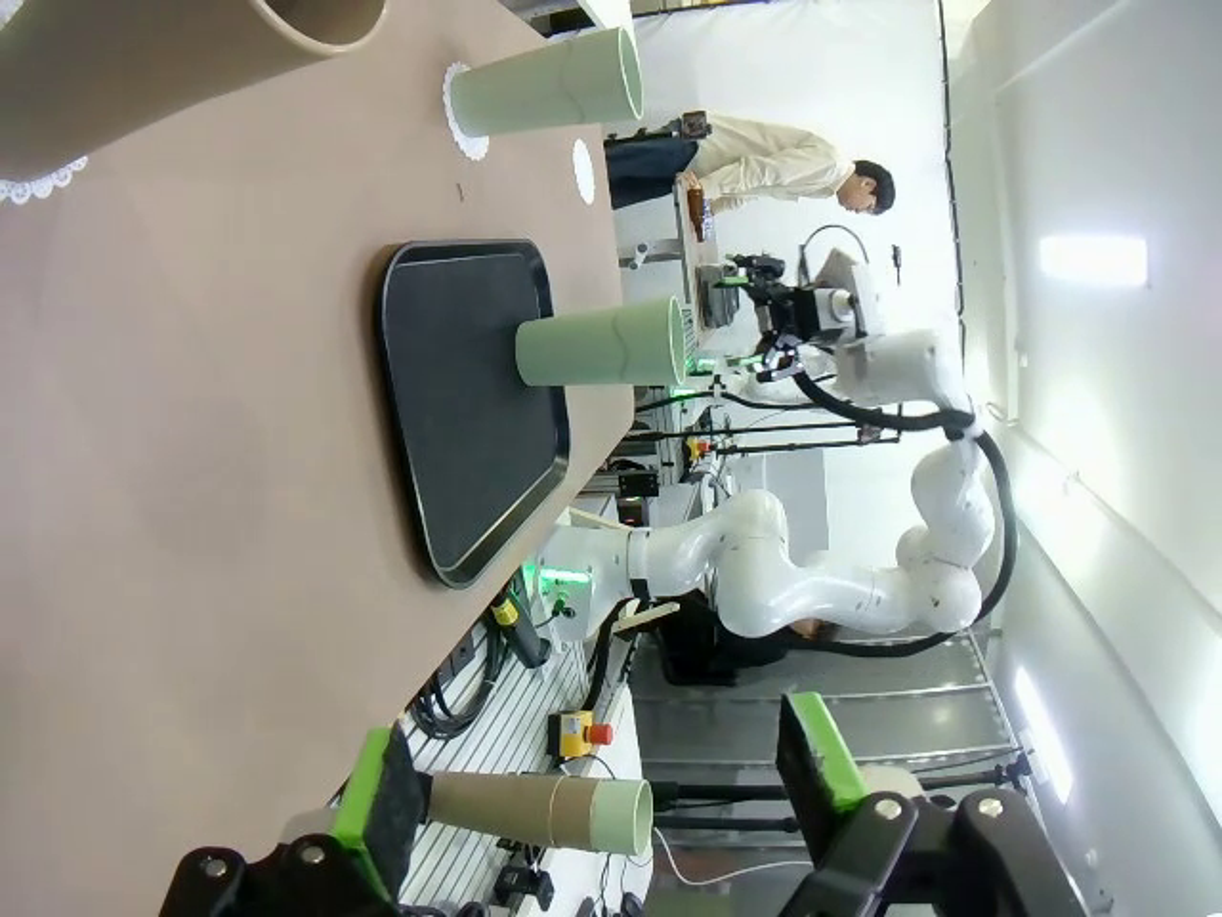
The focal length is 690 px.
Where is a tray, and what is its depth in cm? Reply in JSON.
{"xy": [468, 402], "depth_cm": 57.2}
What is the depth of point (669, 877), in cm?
301.4
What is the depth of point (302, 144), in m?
0.35
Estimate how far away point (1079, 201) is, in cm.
239.1
